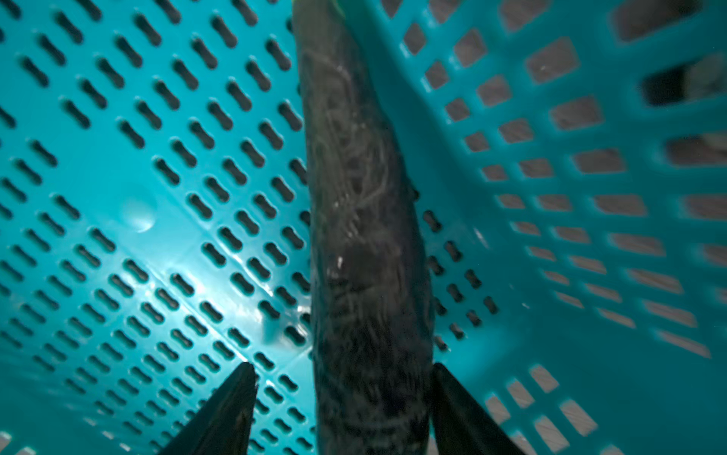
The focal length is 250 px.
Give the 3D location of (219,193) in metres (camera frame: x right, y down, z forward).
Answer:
(-0.049, -0.013, 0.096)

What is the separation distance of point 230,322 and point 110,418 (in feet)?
0.252

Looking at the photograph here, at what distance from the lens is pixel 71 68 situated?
8.2 cm

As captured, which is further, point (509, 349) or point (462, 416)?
point (509, 349)

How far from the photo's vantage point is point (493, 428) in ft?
0.203

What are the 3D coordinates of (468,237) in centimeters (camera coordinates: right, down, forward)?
(4.7, 0.3, 10.1)

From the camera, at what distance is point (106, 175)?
0.090m

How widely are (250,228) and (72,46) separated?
7.6 centimetres

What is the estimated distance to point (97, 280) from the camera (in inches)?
4.01

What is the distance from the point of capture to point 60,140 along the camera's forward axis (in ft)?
0.285

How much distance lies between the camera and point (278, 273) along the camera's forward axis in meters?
0.103

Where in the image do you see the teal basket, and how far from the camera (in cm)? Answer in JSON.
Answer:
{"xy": [117, 157], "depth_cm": 8.9}

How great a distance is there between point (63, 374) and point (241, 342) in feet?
0.259

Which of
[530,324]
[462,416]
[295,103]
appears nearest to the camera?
[462,416]

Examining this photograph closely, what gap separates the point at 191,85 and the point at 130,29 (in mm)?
22

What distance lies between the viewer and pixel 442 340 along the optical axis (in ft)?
0.367

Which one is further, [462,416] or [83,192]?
[83,192]

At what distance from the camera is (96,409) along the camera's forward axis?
0.383ft
